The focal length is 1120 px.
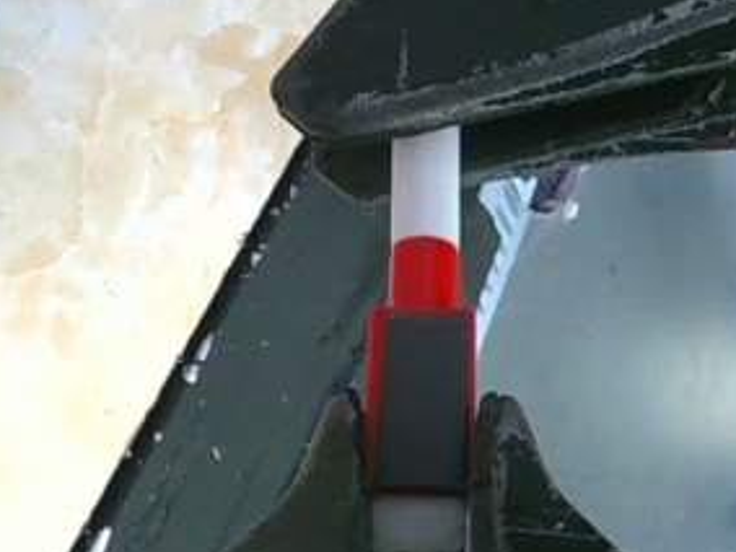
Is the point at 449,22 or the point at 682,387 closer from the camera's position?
the point at 449,22

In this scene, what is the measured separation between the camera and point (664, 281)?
652 mm

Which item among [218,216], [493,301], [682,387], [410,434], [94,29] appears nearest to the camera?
[410,434]

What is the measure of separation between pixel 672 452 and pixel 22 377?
1.495 ft

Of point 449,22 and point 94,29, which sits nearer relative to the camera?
point 449,22

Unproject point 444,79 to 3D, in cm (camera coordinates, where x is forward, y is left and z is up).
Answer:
(14.4, -1.0, 2.5)

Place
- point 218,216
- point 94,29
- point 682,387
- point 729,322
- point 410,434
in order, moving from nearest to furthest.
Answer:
point 410,434 < point 94,29 < point 218,216 < point 682,387 < point 729,322

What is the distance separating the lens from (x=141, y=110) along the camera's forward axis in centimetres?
32.4

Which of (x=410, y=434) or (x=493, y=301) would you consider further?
(x=493, y=301)

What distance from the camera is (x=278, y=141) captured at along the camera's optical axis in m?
0.37

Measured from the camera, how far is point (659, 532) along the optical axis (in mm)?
626

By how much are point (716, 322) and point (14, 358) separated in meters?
0.54

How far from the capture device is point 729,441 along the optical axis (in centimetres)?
73.5

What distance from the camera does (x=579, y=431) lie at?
546 millimetres

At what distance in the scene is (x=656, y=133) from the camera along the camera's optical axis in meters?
0.15

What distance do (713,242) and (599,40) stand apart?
623mm

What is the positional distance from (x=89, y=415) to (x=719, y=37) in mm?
216

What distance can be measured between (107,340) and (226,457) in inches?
2.27

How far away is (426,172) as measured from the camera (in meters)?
0.15

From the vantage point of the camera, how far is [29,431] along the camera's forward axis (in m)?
0.29

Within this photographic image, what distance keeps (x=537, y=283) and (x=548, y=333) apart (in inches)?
0.99

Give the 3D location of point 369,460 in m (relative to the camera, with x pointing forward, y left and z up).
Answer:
(0.128, 0.000, -0.021)

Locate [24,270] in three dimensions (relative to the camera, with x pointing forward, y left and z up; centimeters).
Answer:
(28.9, 8.6, 0.1)
